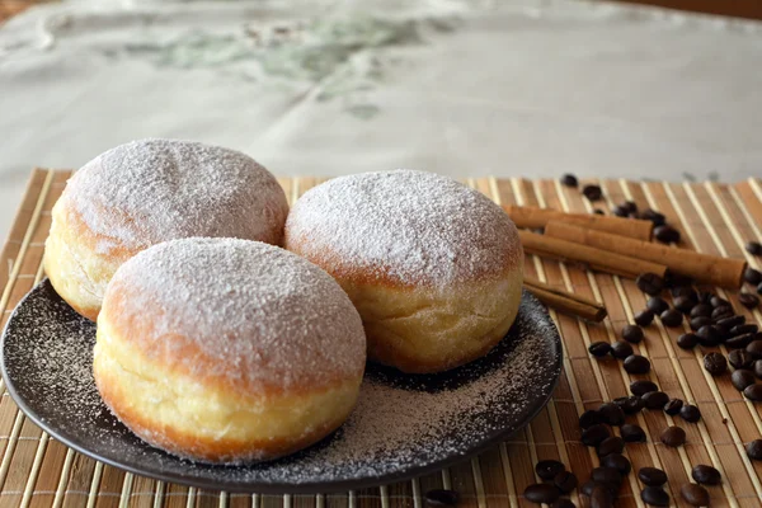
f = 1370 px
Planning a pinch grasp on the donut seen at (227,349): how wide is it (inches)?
around 3.1 in
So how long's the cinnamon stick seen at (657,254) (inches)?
around 3.3 in
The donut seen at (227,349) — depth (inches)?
around 15.8 in
